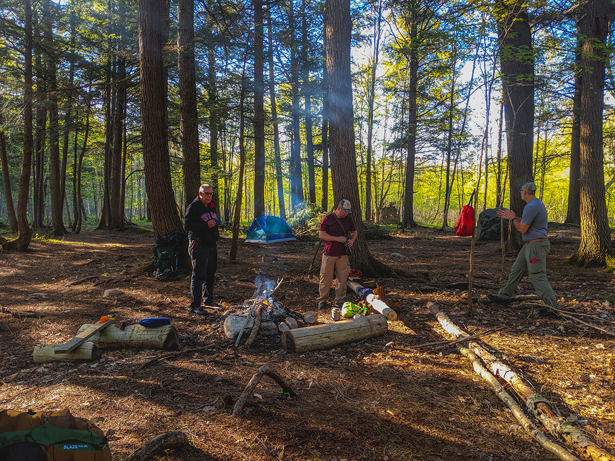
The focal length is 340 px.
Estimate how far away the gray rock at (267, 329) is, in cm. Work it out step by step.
Endpoints: (258, 332), (278, 332)
Physical span ≈ 30.3 cm
Span in pixels = 278 − 258 = 20 px
Depth = focal length × physical span ÷ span in pixels = 340 × 30.3 ÷ 20 = 515.1 cm
